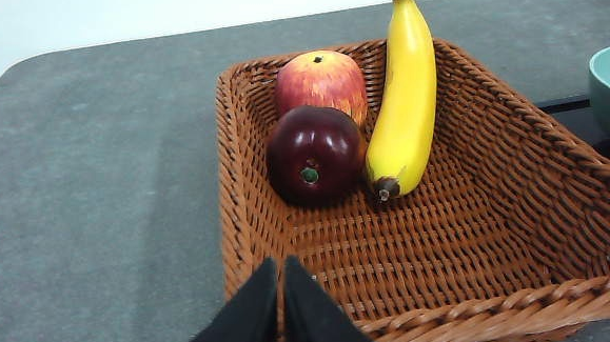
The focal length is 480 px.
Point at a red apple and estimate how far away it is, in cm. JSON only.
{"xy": [322, 82], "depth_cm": 33.6}
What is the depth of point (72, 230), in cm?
34.0
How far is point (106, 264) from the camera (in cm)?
30.7
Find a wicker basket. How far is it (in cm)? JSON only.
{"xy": [441, 262], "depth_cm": 27.1}
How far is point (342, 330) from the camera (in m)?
0.084
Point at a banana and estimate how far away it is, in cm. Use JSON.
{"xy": [405, 82], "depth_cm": 34.4}
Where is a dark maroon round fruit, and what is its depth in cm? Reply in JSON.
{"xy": [315, 155], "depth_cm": 29.1}
